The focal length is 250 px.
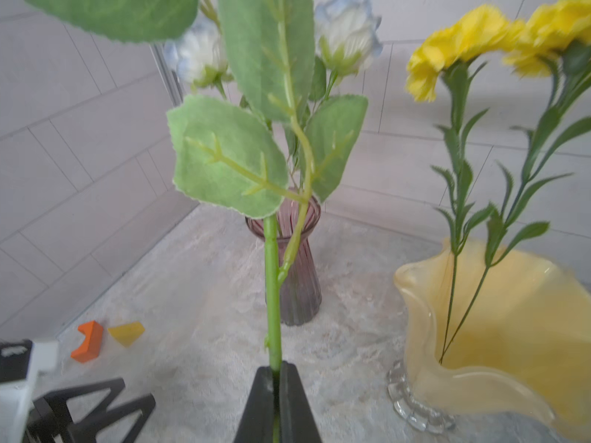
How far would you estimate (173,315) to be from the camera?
48.1 centimetres

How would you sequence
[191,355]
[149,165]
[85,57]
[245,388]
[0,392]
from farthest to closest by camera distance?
[149,165] → [85,57] → [191,355] → [245,388] → [0,392]

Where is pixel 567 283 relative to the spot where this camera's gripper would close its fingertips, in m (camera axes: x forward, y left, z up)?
(0.119, -0.221, 0.008)

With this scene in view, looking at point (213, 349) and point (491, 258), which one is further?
point (213, 349)

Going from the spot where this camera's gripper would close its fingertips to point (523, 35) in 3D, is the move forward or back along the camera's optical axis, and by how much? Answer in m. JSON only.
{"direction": "forward", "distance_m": 0.089}

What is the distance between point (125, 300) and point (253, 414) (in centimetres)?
58.7

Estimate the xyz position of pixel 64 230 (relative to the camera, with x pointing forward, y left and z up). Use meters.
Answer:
(0.509, 0.511, -0.017)

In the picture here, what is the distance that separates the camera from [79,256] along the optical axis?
54.5 cm

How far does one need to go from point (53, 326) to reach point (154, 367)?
32.8cm

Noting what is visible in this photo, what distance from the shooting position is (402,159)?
19.60 inches

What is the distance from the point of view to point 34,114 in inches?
16.89

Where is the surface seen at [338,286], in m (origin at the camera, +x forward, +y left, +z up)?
(0.497, -0.082, -0.121)

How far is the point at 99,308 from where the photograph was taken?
0.505 m

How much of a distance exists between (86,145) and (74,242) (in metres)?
0.207

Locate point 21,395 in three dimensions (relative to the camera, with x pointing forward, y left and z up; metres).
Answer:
(0.210, 0.260, -0.154)

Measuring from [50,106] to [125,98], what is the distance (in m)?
0.147

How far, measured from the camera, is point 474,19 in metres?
0.191

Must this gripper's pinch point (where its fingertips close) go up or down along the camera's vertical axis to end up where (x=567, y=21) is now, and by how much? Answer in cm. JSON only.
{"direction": "up", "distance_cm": 16.6}

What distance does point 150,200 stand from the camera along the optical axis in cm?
67.7

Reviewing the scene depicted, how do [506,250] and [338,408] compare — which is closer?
[506,250]

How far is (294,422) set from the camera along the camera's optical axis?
64mm

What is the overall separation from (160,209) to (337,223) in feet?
1.685

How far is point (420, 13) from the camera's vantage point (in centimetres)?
36.1

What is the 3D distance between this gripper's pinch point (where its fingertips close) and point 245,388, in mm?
356

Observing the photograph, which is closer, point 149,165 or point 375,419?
point 375,419

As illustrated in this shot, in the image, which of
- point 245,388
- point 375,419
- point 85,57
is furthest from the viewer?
point 85,57

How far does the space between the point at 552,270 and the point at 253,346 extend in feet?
1.284
